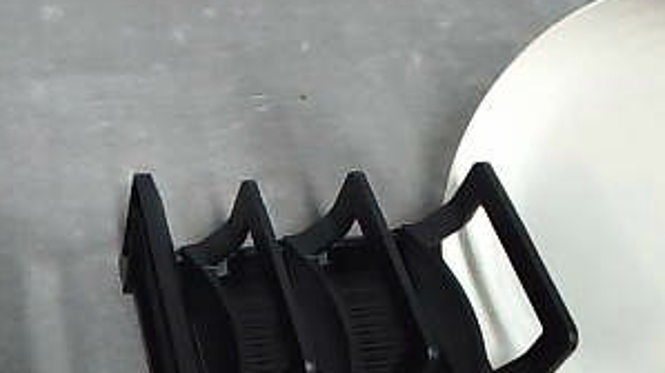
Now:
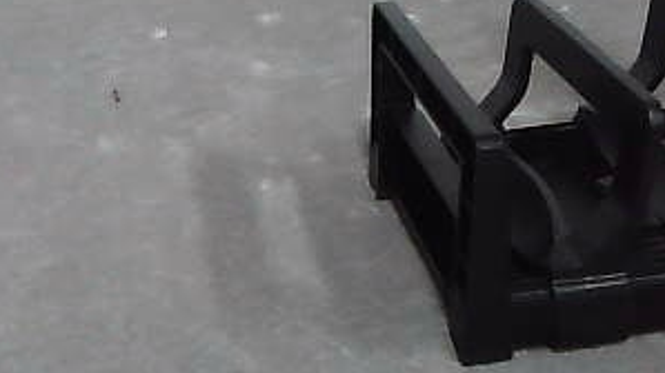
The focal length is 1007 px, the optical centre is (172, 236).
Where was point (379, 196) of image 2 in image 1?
[125, 290]
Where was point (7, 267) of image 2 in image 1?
out of view
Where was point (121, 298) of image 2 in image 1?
out of view
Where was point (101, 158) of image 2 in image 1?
out of view
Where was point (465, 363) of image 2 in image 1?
out of view
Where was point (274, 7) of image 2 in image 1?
out of view
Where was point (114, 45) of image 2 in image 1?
out of view
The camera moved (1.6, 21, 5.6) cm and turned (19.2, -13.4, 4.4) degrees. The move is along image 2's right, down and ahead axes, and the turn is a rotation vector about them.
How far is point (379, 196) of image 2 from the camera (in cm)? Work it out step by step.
Match in image 1: (125, 290)
Lens distortion: small
Corrected for the turn = (125, 290) rotated by (-19.2, 13.4, -4.4) degrees = (390, 648)
Parallax in y = 648 - 196 = 452 px
Pixels from centre = 648 - 236 = 412 px
Depth = (focal length * move down - pixels from centre * move ahead) / parallax = (1007 * 21 - 412 * 5.6) / 452 = (21147 - 2307.2) / 452 = 18839.8 / 452 = 41.7 cm
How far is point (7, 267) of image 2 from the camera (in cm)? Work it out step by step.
Match in image 1: out of view, so can't triangulate
Estimated depth ≈ 39.9 cm
